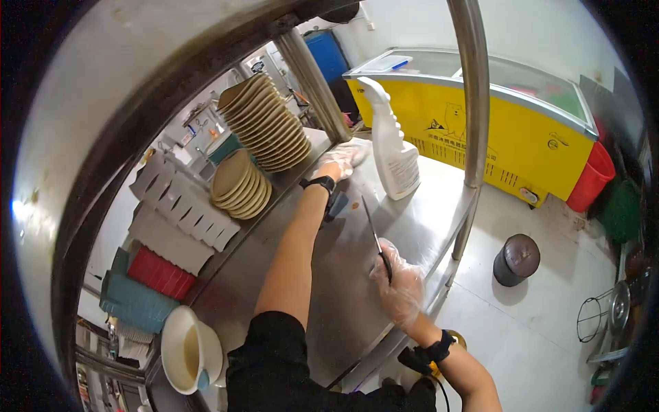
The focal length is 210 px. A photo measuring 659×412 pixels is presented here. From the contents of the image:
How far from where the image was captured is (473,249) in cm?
120.0

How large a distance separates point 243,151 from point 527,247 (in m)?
1.500

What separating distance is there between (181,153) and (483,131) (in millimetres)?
2505

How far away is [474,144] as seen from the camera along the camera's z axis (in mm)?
316

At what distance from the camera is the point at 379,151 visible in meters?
0.361

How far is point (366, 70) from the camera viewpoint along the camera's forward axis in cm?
135.6

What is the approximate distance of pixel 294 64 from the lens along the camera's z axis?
47.0 centimetres

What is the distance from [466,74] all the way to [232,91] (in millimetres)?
641

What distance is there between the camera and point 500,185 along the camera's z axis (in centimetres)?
122.8

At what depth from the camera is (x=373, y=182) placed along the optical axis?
21.61 inches

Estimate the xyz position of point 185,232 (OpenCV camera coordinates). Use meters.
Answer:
(-0.444, 0.060, 0.511)

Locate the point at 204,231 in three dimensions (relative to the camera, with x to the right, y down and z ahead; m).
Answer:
(-0.390, 0.056, 0.545)

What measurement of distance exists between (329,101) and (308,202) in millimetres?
352

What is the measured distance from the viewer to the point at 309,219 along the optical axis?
1.167ft

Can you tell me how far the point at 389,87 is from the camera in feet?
4.793

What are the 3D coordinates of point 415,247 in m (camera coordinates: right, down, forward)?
(0.157, 0.067, 0.386)

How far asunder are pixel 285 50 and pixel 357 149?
360 mm
